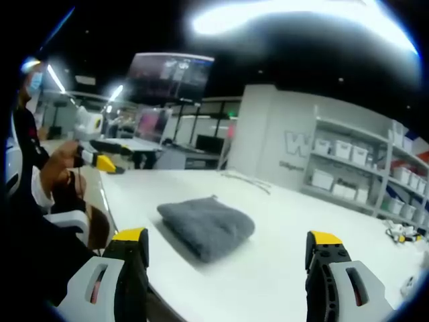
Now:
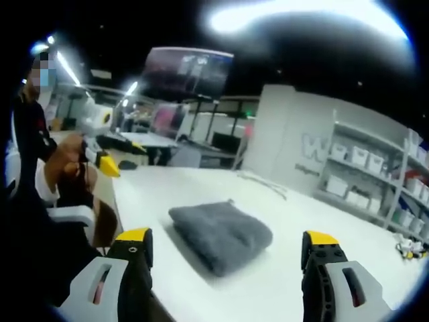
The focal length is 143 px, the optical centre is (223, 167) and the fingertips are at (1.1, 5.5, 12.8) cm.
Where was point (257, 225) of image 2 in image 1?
[239, 216]
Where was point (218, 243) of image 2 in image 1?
[202, 232]
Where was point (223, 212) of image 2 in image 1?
[207, 206]
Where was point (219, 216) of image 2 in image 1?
[203, 209]
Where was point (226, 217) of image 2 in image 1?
[210, 210]
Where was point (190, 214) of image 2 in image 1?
[176, 209]
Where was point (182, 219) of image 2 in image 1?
[169, 214]
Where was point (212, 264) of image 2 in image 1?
[198, 251]
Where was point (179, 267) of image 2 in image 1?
[169, 256]
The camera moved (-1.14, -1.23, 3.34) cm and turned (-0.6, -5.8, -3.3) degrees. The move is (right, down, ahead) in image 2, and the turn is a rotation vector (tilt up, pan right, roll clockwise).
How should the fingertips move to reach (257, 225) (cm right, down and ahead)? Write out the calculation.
Match in image 1: (239, 216)
Lens distortion: small
Corrected for the turn = (239, 216) rotated by (0.6, 5.8, 3.3) degrees = (251, 216)
Disparity in y = 216 - 225 = -9 px, too small to triangulate
Depth ≈ 29.8 cm
Right of the camera ≈ 7.8 cm
Down from the camera ≈ 13.2 cm
From the fingertips = (right, down, depth) - fingertips = (7.8, 13.2, 29.8) - (1.1, 5.5, 12.8) = (6.7, 7.7, 17.0) cm
Between the fingers? no
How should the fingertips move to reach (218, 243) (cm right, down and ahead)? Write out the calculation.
Match in image 1: (202, 232)
Lens distortion: too large to triangulate
Depth ≈ 22.4 cm
Right of the camera ≈ -0.9 cm
Down from the camera ≈ 13.4 cm
From the fingertips = (right, down, depth) - fingertips = (-0.9, 13.4, 22.4) - (1.1, 5.5, 12.8) = (-2.0, 7.9, 9.6) cm
Between the fingers? no
